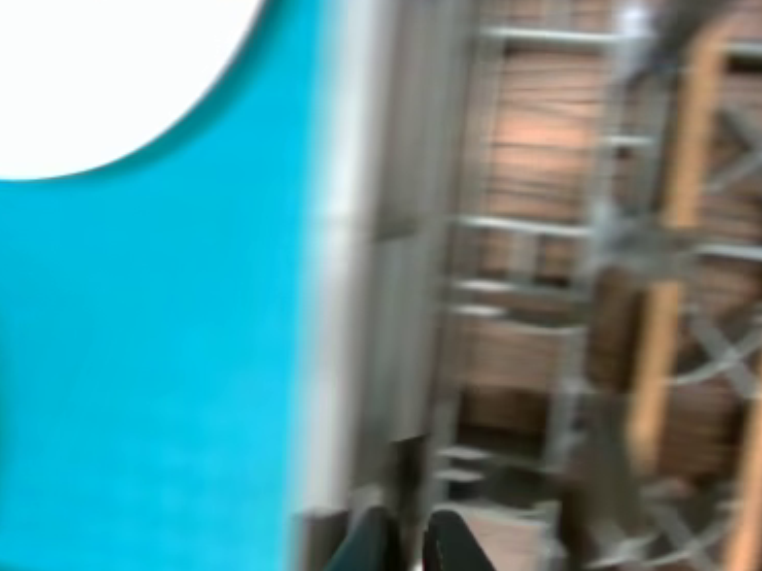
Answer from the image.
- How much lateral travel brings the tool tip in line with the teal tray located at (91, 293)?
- Left 11.8 cm
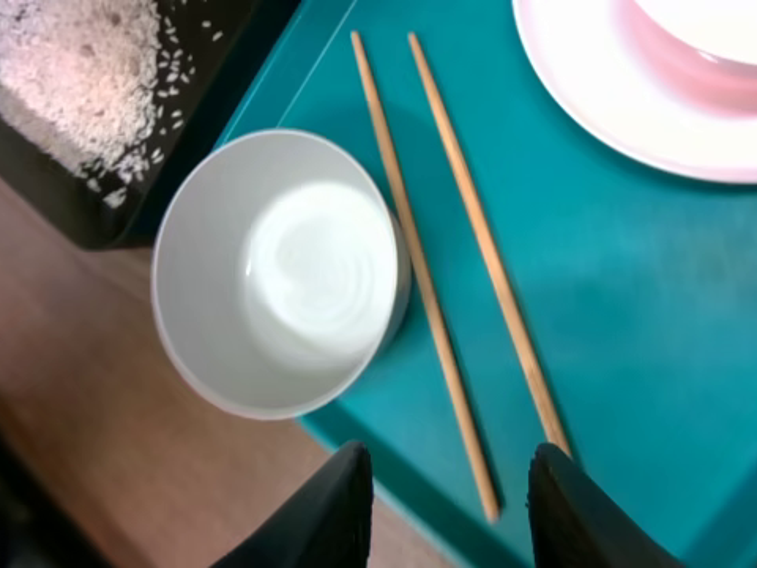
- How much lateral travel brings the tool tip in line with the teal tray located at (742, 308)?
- Right 11.7 cm
